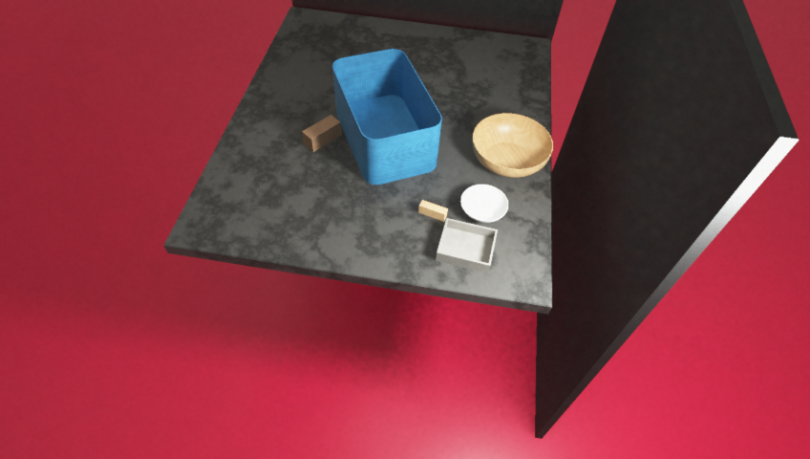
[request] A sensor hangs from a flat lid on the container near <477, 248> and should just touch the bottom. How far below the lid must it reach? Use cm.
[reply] 2.5 centimetres
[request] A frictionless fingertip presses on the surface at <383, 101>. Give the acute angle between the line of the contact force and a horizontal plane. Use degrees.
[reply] 89°
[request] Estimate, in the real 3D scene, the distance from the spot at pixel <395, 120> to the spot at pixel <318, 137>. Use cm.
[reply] 19.4 centimetres
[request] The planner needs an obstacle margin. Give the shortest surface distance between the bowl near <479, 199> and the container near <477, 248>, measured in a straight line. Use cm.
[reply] 1.1 centimetres
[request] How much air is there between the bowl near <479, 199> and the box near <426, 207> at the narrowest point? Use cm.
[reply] 2.9 centimetres
